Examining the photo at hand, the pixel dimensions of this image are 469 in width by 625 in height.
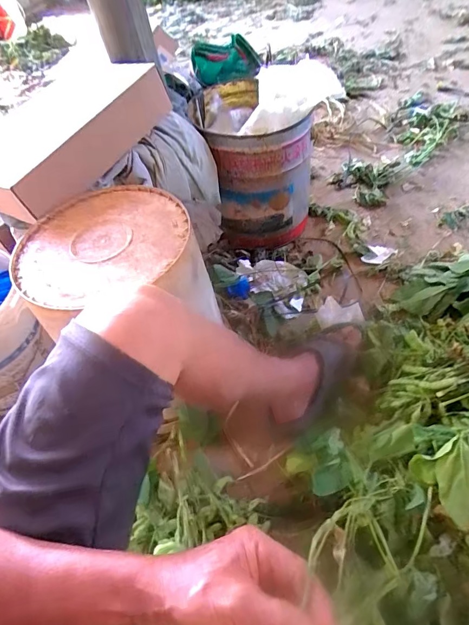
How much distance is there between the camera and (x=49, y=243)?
62.4 cm

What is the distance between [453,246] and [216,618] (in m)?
1.022

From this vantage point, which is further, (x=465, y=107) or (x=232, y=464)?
(x=465, y=107)

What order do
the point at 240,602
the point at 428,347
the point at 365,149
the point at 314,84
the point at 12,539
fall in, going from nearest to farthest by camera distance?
the point at 240,602
the point at 12,539
the point at 428,347
the point at 314,84
the point at 365,149

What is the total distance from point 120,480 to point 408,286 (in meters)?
0.785

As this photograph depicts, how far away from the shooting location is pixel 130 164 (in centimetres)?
75.7

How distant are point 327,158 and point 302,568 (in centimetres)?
132.1

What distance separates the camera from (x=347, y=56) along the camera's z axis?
221.5 centimetres

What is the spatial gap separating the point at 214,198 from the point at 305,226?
295mm

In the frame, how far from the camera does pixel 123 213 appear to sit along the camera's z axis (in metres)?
0.638

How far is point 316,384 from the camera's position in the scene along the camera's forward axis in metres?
0.715

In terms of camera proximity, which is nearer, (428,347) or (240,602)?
(240,602)

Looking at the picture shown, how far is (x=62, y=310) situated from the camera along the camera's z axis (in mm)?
520

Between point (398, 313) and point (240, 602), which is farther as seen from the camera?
point (398, 313)

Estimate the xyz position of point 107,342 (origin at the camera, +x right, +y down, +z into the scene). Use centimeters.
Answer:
(-12.1, 2.9, 37.6)

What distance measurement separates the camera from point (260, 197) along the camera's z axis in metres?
0.968

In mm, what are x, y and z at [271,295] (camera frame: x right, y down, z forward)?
(83, -38, 883)

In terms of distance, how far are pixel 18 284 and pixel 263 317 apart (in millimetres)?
490

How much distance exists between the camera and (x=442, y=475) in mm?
485

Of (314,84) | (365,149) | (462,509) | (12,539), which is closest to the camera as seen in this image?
(12,539)

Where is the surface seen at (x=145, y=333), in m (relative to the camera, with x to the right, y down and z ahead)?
(-0.088, 0.021, 0.390)

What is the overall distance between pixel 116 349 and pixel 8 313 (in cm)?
42.4

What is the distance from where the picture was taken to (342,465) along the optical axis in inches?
19.64
